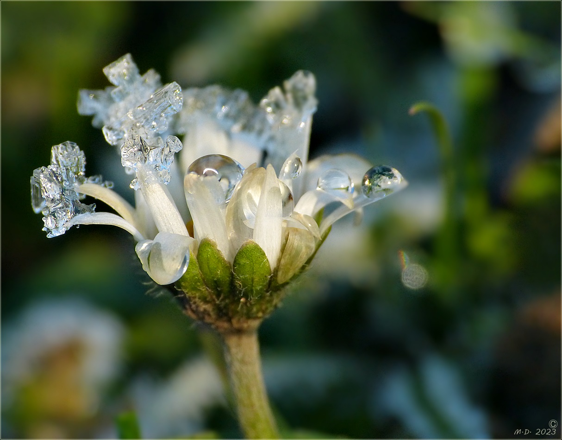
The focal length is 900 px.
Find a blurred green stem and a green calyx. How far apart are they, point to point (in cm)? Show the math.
Blurred green stem: pixel (451, 190), depth ≈ 6.3 cm
Green calyx: pixel (241, 281), depth ≈ 4.2 cm
Gap across the image ≈ 1.5 cm
Depth gap = 6.3 - 4.2 = 2.1 cm
Straight-line distance = sqrt(gap across the image^2 + depth gap^2) = sqrt(1.5^2 + 2.1^2) = 2.6 cm
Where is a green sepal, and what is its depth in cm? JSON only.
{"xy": [251, 271], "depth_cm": 4.1}
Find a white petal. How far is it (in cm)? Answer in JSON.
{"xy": [269, 218], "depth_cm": 4.1}
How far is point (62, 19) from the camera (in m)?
0.084
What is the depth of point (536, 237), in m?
0.066
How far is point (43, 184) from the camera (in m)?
0.042
